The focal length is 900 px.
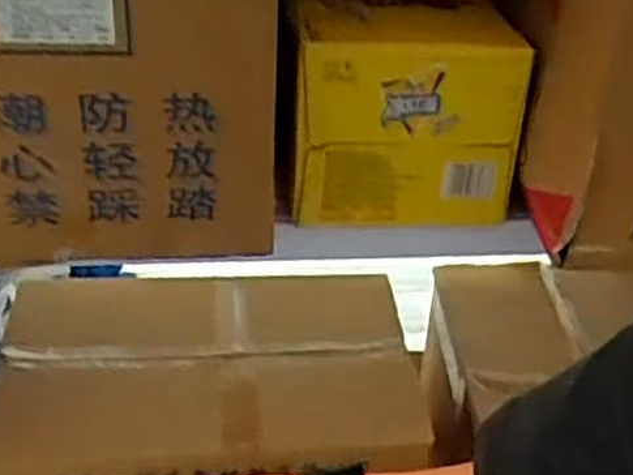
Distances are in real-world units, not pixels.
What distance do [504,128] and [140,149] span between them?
371 mm

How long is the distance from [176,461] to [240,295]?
0.40m

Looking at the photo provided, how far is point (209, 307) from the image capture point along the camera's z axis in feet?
5.11

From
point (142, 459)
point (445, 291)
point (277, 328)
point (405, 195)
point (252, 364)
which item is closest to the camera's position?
point (405, 195)

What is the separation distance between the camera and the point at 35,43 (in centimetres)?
77.2

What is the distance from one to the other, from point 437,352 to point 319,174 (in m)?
0.66

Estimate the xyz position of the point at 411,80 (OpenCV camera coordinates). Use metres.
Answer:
(0.098, -0.162, 0.918)

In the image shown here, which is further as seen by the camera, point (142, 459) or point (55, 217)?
point (142, 459)

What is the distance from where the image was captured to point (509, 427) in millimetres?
384

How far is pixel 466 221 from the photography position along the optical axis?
1002 millimetres

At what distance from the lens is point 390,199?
3.194 feet

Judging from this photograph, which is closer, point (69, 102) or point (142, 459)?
point (69, 102)

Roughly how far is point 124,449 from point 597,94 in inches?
27.40

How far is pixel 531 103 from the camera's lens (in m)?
0.91

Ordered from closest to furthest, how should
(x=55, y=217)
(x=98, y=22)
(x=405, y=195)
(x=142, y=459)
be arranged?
(x=98, y=22) → (x=55, y=217) → (x=405, y=195) → (x=142, y=459)

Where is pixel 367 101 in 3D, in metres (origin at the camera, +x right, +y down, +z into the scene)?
(0.053, -0.141, 0.924)

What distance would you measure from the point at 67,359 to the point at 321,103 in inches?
23.54

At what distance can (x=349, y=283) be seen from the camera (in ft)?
5.02

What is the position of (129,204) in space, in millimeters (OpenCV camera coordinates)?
(-176, -32, 874)

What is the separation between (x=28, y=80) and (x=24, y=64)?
0.01 metres

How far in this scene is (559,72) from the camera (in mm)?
855

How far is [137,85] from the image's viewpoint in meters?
0.80

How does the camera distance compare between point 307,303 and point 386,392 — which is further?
point 307,303
